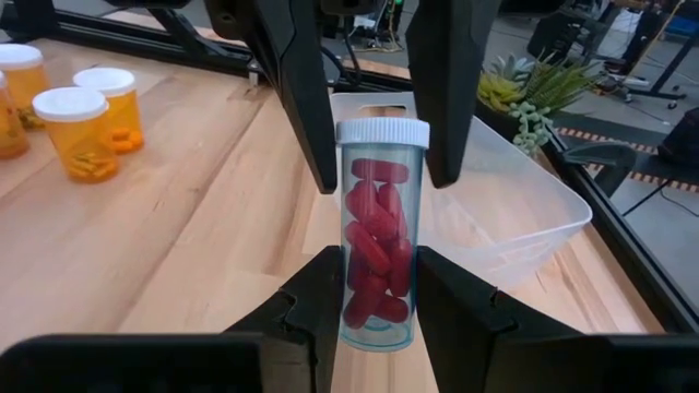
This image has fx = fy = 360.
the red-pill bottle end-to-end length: 6.4 centimetres
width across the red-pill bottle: 2.1 centimetres
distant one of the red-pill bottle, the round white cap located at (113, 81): the round white cap
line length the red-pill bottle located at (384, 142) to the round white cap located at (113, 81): 30.5 centimetres
